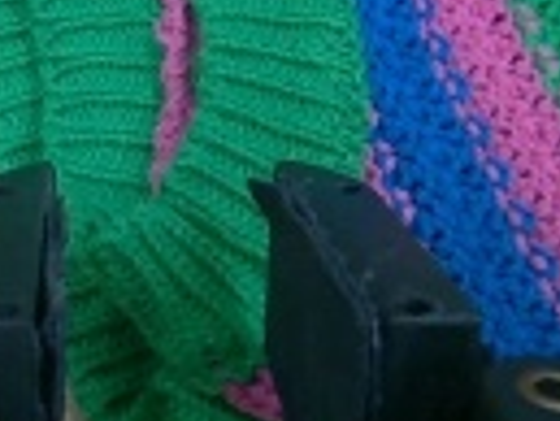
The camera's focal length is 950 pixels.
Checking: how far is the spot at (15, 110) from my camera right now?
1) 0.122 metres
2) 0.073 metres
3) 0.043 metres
1)
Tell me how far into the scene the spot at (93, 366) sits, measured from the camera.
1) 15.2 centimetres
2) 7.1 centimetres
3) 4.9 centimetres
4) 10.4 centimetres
4)
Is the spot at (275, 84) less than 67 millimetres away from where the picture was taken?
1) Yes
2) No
2)
